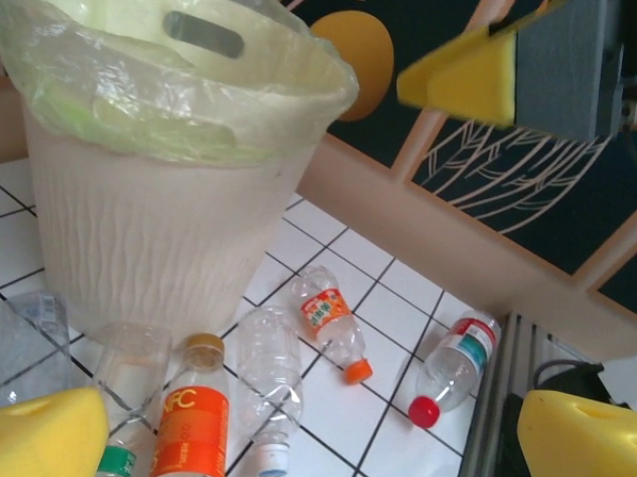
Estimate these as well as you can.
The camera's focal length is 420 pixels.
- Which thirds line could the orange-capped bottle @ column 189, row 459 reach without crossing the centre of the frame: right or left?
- left
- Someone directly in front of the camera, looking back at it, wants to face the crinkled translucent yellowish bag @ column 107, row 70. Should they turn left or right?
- right
